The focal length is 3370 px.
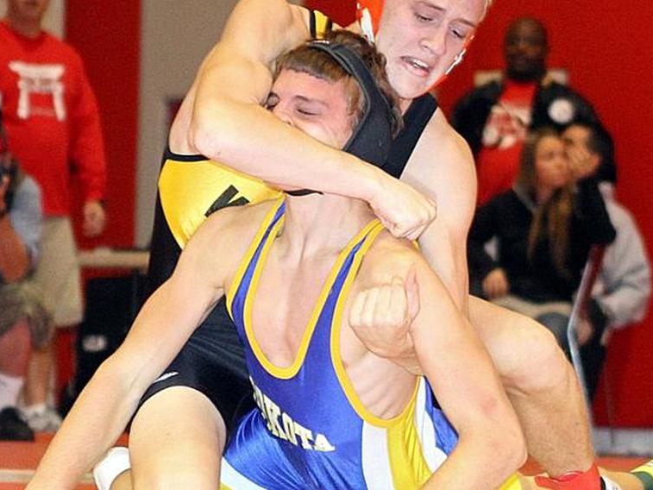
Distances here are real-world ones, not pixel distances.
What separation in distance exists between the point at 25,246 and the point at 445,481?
8.32m

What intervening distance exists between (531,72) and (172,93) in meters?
7.67

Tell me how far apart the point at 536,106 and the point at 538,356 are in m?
7.09

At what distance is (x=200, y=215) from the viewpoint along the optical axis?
684 centimetres

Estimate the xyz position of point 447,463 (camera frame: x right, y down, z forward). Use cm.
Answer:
(19, 35, 532)

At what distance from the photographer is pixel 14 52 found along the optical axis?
46.6 ft

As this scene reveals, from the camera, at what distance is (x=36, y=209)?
13.4 meters

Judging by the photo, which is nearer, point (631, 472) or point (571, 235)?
point (631, 472)

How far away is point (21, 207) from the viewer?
13349 mm

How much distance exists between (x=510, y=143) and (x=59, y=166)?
202 cm

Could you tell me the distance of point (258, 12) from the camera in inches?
262

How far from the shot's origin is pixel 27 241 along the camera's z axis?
530 inches

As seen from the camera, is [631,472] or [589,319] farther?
[589,319]

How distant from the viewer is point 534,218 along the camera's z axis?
1328 cm

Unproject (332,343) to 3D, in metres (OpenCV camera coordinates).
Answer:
(0.01, 0.17, 5.74)

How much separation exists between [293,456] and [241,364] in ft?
1.12

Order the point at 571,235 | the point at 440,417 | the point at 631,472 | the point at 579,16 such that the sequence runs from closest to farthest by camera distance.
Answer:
the point at 440,417, the point at 631,472, the point at 571,235, the point at 579,16

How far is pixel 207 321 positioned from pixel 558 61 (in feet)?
32.8

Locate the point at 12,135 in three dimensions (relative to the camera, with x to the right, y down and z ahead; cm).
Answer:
(-132, -46, 1421)

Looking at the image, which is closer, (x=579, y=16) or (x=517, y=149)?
(x=517, y=149)

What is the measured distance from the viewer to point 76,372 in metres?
15.1

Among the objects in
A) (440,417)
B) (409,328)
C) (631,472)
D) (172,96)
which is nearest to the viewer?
(409,328)

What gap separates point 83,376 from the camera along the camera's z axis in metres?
15.0
